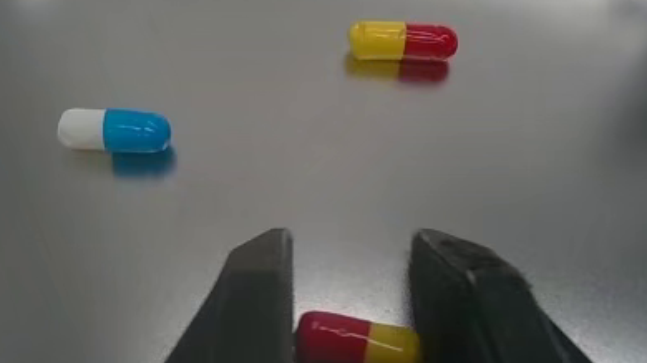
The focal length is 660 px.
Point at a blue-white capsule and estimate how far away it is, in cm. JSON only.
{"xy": [107, 130], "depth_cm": 11.4}
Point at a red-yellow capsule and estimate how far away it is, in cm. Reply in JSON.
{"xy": [339, 348], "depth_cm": 9.3}
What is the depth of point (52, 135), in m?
0.120
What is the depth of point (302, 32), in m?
0.137
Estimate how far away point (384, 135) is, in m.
0.122
